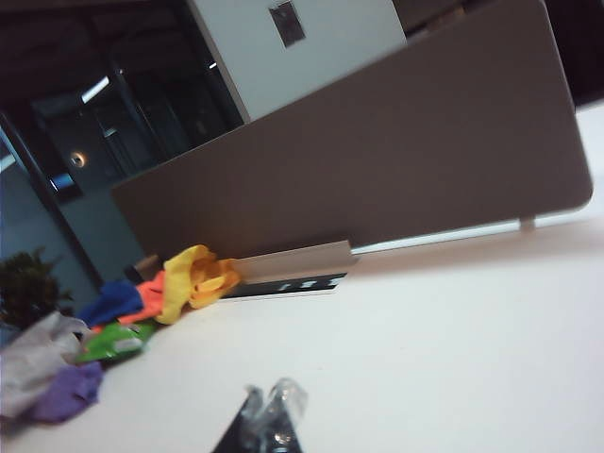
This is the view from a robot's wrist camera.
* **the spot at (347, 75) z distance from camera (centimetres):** 73
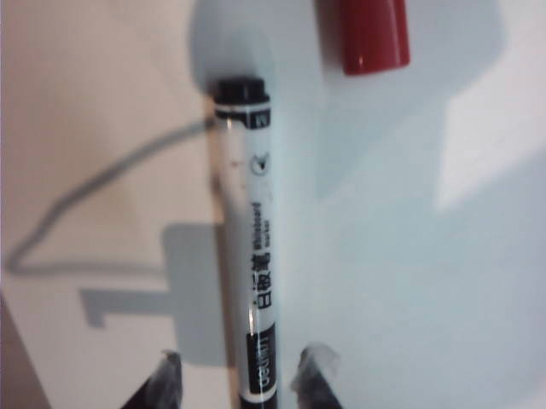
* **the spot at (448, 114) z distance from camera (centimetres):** 11
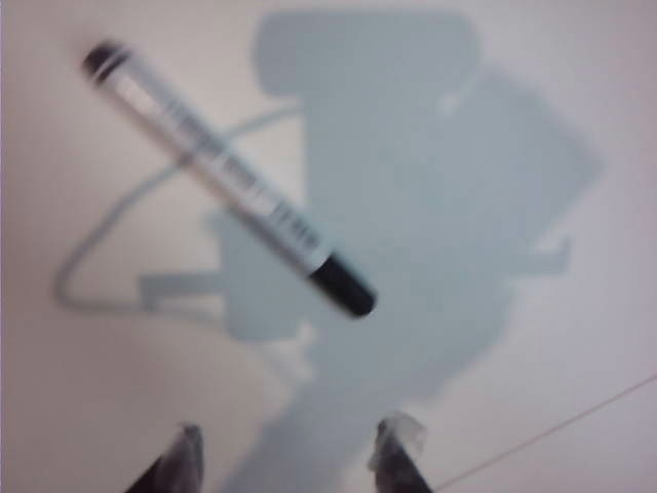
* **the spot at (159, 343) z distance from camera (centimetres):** 21
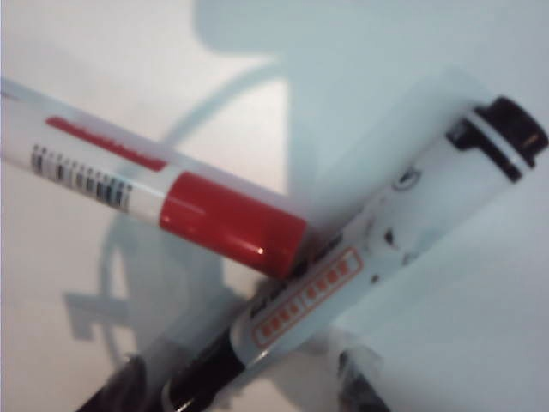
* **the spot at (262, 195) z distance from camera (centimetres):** 9
